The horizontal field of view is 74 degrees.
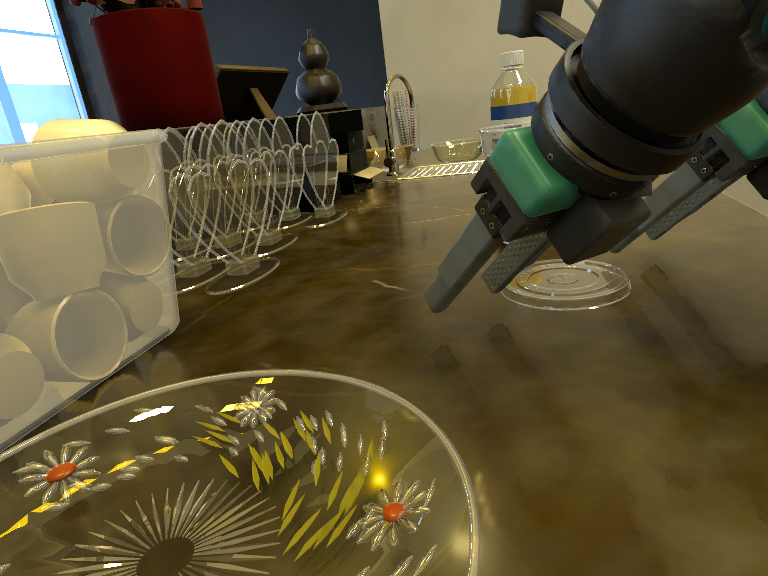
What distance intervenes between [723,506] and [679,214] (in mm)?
302

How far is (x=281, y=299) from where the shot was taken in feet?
1.510

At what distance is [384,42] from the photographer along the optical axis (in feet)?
9.098

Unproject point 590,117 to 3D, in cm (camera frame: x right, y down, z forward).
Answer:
(8.1, -6.7, 20.0)

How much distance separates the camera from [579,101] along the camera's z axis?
0.660 ft

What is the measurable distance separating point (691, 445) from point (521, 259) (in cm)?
15.2

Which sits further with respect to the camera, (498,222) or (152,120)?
(152,120)

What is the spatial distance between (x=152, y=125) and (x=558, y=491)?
78.5 cm

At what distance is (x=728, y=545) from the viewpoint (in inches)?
6.65

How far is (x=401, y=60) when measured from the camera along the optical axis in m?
2.783

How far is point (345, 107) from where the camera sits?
1.570m

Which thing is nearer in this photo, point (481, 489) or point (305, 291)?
point (481, 489)

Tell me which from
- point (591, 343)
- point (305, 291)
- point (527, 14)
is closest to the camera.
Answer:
point (527, 14)

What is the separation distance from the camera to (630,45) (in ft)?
0.583

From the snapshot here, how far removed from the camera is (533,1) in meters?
0.248

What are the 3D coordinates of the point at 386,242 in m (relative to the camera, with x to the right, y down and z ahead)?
(0.003, -0.054, 0.610)

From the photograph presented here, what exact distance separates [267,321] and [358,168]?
689 millimetres

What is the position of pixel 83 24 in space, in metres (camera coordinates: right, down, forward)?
(-5.183, -4.545, 8.825)

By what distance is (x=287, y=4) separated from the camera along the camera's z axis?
25.755 feet

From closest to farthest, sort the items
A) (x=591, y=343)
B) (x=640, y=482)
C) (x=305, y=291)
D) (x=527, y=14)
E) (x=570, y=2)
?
(x=640, y=482) < (x=527, y=14) < (x=591, y=343) < (x=305, y=291) < (x=570, y=2)

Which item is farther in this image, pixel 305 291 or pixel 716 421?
pixel 305 291

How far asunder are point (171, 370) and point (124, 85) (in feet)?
1.969

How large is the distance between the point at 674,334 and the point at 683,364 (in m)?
0.038
